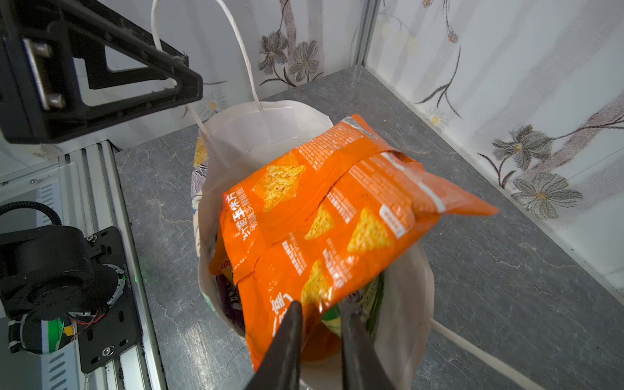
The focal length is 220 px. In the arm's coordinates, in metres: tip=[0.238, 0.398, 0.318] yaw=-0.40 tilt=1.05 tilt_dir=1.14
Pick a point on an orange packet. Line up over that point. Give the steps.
Orange packet: at (276, 198)
Spot straight below the gripper: (316, 315)
Error right in the image: about -0.028 m
Error up in the image: about 0.069 m
Image right, in the arm's axes = (cos(yaw), sin(yaw)) = (cos(-0.40), sin(-0.40)) = (0.921, -0.389)
Image up, in the arm's axes = (-sin(yaw), cos(yaw)) = (0.389, 0.921)
Move = error right * image right + error up * image up = -0.028 * (0.921, -0.389) + 0.069 * (0.389, 0.921) = (0.001, 0.074) m
New position = tip + move = (0.238, 0.398) + (0.001, 0.074) = (0.239, 0.472) m
Distance to move = sqrt(0.001^2 + 0.074^2) = 0.074 m
Already lined up (within 0.02 m)? 0.074 >= 0.02, so no
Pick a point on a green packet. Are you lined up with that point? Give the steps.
Green packet: at (369, 295)
Spot straight below the gripper: (316, 315)
Error right in the image: about 0.055 m
Error up in the image: about 0.026 m
Image right, in the arm's axes = (cos(yaw), sin(yaw)) = (cos(-0.40), sin(-0.40)) = (0.921, -0.389)
Image up, in the arm's axes = (-sin(yaw), cos(yaw)) = (0.389, 0.921)
Move = error right * image right + error up * image up = 0.055 * (0.921, -0.389) + 0.026 * (0.389, 0.921) = (0.061, 0.003) m
New position = tip + move = (0.238, 0.398) + (0.061, 0.003) = (0.299, 0.401) m
Distance to move = sqrt(0.061^2 + 0.003^2) = 0.061 m
Lined up (within 0.02 m)? 0.061 >= 0.02, so no
